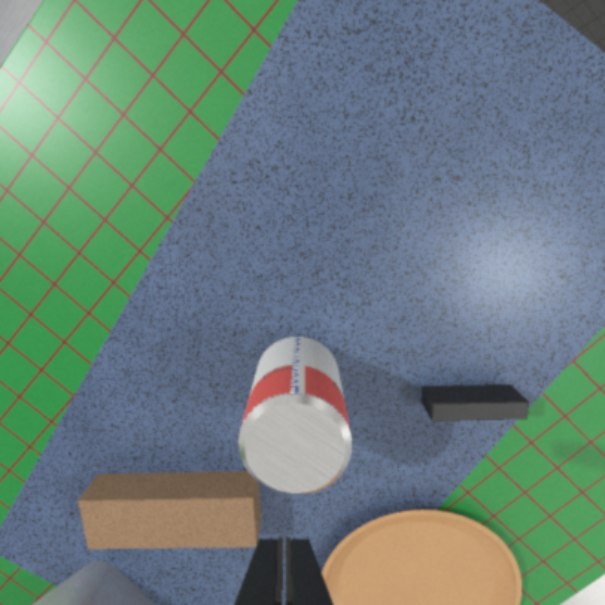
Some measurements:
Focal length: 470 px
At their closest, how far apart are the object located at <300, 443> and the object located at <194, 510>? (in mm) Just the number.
65

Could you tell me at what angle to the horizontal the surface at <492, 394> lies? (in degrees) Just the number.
90

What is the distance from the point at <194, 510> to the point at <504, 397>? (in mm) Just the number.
259

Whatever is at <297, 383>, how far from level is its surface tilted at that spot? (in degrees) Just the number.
90

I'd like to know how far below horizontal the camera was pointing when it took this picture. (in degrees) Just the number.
78

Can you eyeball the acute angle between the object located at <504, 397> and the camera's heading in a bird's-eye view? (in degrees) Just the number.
87

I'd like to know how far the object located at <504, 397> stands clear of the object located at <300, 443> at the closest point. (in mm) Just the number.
68

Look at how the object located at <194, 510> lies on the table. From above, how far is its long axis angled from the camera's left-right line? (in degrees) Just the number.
2

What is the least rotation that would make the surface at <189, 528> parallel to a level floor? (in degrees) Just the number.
0

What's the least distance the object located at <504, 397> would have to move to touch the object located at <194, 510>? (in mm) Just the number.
152

